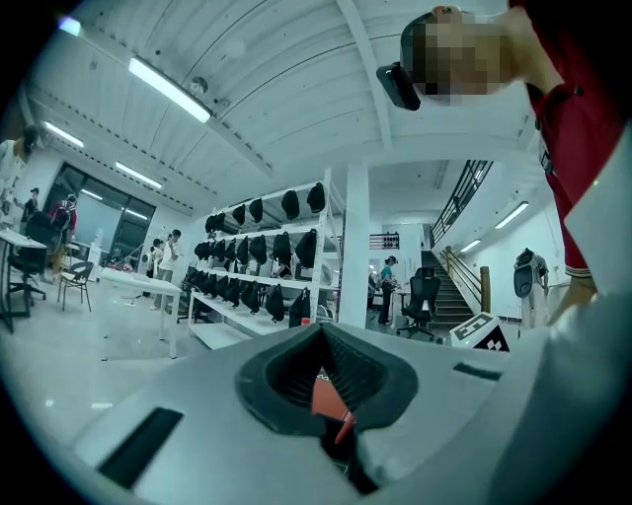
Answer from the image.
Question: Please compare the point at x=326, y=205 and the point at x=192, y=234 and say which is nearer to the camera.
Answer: point at x=326, y=205

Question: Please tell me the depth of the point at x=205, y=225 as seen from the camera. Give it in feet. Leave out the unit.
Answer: 6.4

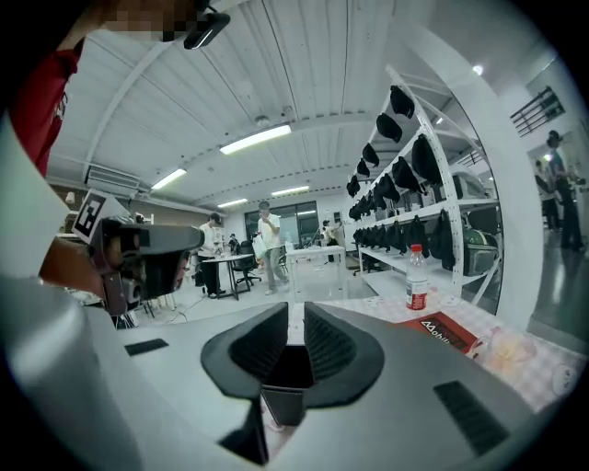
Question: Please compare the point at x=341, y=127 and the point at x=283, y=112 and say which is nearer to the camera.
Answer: point at x=283, y=112

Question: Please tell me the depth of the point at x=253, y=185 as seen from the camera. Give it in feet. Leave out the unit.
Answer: 14.2

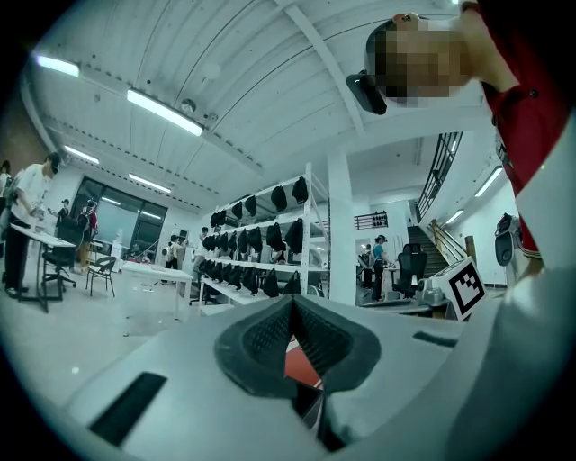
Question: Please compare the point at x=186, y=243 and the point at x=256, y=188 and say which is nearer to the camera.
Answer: point at x=256, y=188

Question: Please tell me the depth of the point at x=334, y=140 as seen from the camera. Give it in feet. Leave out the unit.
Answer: 5.9

